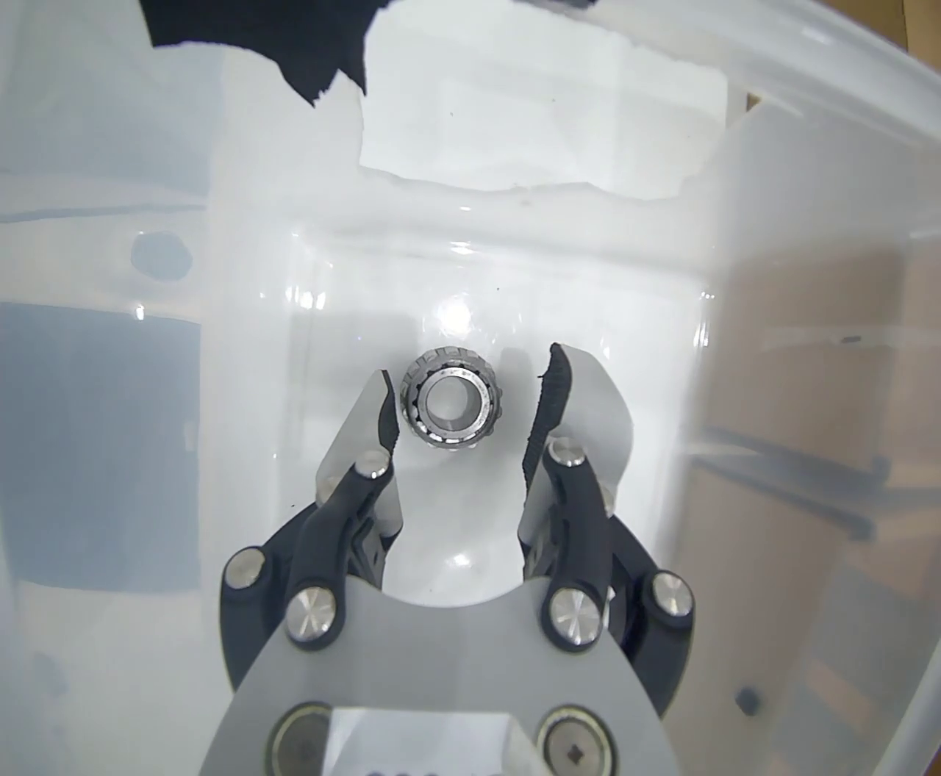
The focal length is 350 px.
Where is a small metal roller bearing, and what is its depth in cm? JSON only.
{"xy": [451, 404], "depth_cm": 13.1}
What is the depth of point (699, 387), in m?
0.145
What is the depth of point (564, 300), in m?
0.139
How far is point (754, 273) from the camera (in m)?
0.126
